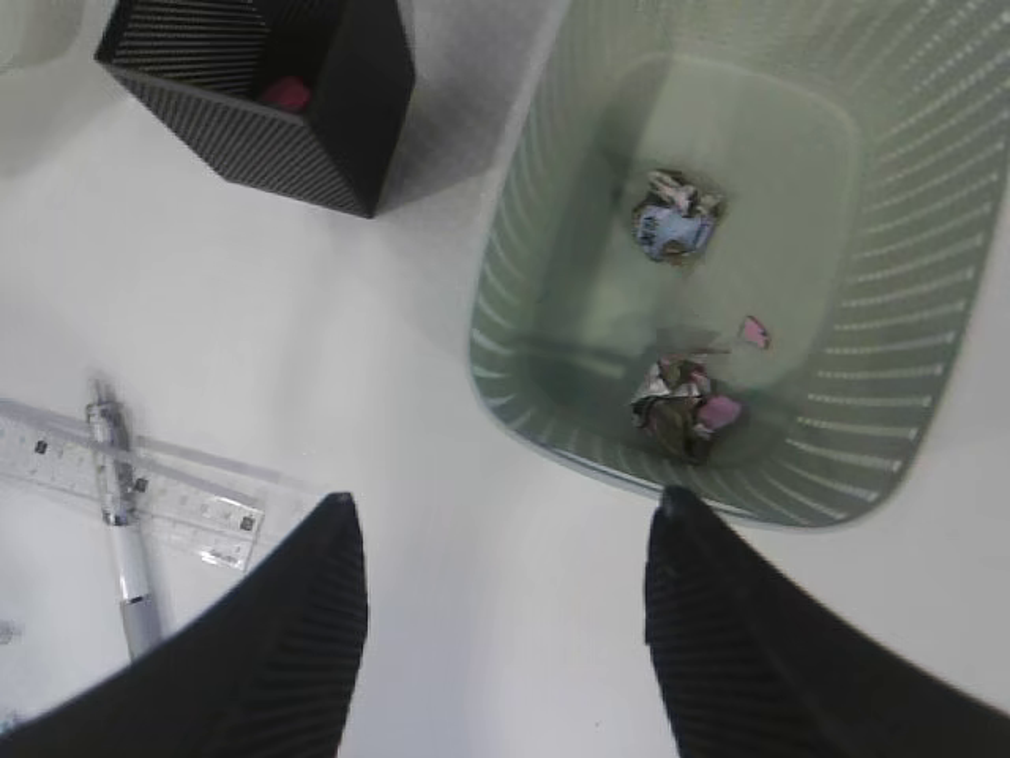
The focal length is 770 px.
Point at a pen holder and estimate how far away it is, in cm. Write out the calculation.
Pixel: (205, 67)
Endpoints: (104, 35), (403, 115)
Size in the image = √((403 - 104)² + (115 - 35)²) = 310 px
True size ≈ 12.4 cm
Distance from the camera = focal length · true size / size in the image = 770 · 12.4 / 310 = 30.8 cm
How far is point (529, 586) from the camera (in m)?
0.327
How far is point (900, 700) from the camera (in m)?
0.067
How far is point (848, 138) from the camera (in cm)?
34.6
